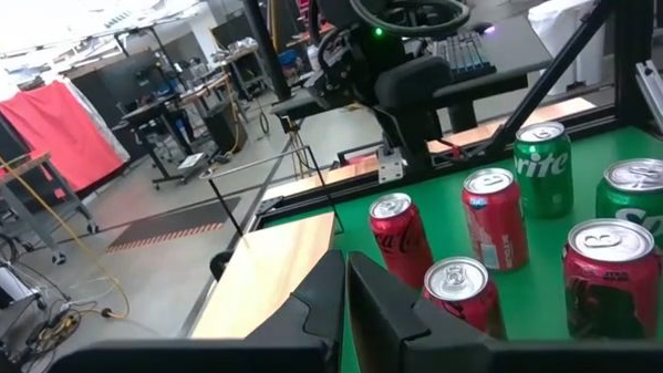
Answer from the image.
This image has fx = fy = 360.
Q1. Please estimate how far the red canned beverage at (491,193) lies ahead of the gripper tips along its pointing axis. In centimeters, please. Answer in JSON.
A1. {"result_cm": 28.9}

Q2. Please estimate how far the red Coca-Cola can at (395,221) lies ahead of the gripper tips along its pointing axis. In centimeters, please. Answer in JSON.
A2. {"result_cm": 30.7}

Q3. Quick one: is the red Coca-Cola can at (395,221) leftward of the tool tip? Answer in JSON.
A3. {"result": false}

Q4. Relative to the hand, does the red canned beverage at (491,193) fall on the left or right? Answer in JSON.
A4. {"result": "right"}

